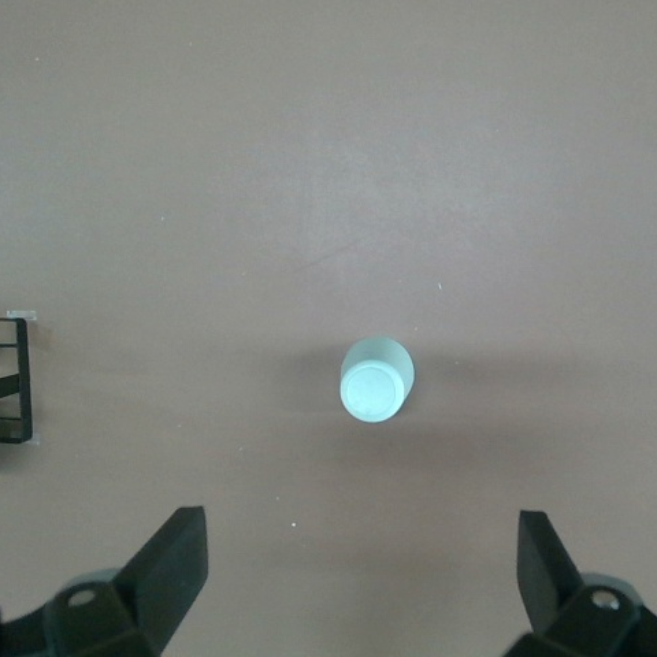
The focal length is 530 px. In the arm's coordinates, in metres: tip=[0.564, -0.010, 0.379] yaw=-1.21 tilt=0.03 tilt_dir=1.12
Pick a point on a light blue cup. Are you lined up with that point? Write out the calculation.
Light blue cup: at (377, 366)
Spot straight below the gripper: (395, 365)
Error right in the image: about -0.016 m
Error up in the image: about 0.003 m
Image right, in the arm's axes = (cos(yaw), sin(yaw)) = (cos(-1.21), sin(-1.21)) = (0.353, -0.936)
Image up, in the arm's axes = (-sin(yaw), cos(yaw)) = (0.936, 0.353)
Move = error right * image right + error up * image up = -0.016 * (0.353, -0.936) + 0.003 * (0.936, 0.353) = (-0.003, 0.016) m
Target = tip + move = (0.564, -0.010) + (-0.003, 0.016) = (0.561, 0.006) m
Length of the move = sqrt((-0.003)^2 + 0.016^2) = 0.016 m
Lined up (within 0.02 m)? 0.016 < 0.02, so yes
